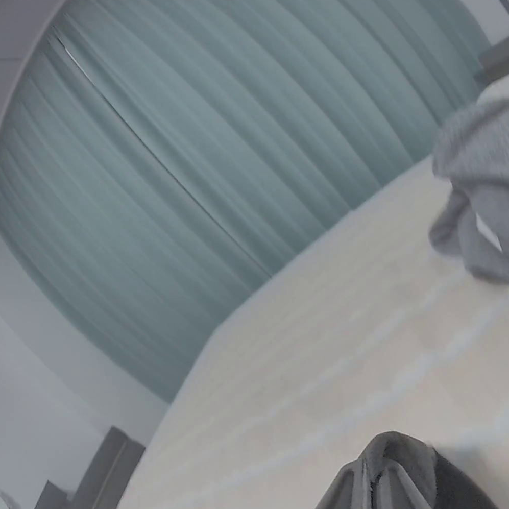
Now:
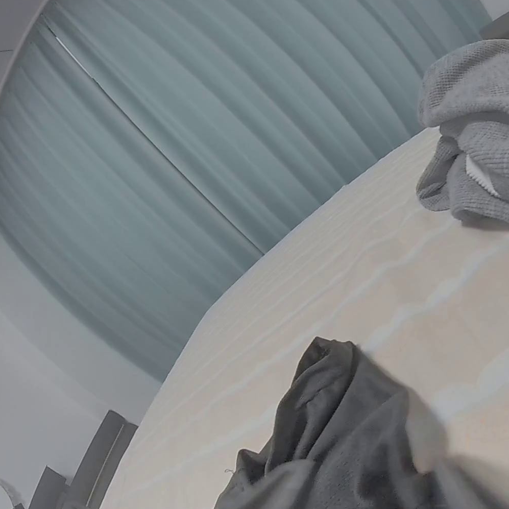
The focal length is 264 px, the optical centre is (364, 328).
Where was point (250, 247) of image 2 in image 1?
[254, 265]
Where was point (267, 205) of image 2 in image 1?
[271, 226]
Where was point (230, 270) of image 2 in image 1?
[236, 288]
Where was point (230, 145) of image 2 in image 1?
[234, 166]
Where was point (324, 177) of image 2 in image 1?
[326, 197]
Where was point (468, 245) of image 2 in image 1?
[479, 297]
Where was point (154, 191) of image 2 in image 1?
[159, 211]
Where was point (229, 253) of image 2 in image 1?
[234, 271]
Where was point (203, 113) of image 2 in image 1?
[208, 134]
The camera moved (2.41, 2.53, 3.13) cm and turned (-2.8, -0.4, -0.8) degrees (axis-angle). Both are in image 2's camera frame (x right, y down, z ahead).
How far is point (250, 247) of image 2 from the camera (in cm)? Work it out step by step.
In image 1: (254, 265)
Lens distortion: too large to triangulate
Depth by eye ~ 136.3 cm
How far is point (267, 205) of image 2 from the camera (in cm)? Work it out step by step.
In image 1: (271, 226)
Lens distortion: too large to triangulate
Depth by eye ~ 123.8 cm
